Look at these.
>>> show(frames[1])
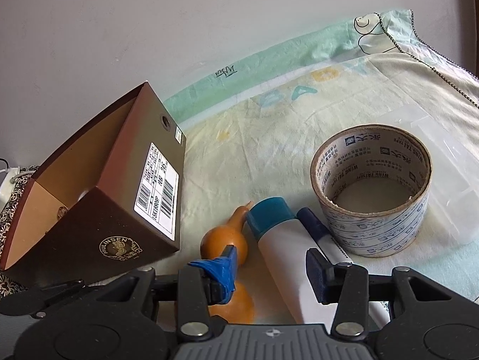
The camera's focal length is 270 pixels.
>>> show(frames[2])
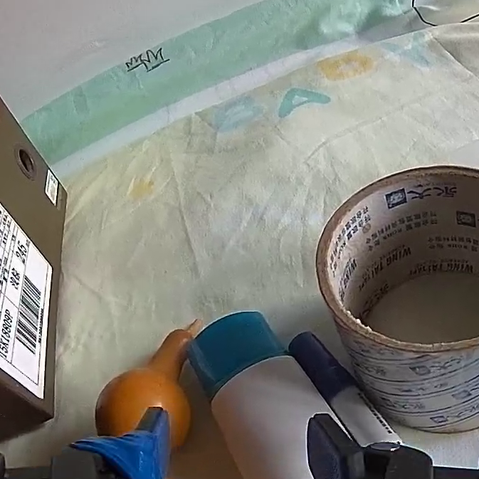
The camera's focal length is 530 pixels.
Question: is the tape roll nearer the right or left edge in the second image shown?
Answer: right

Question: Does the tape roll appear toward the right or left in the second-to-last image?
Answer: right

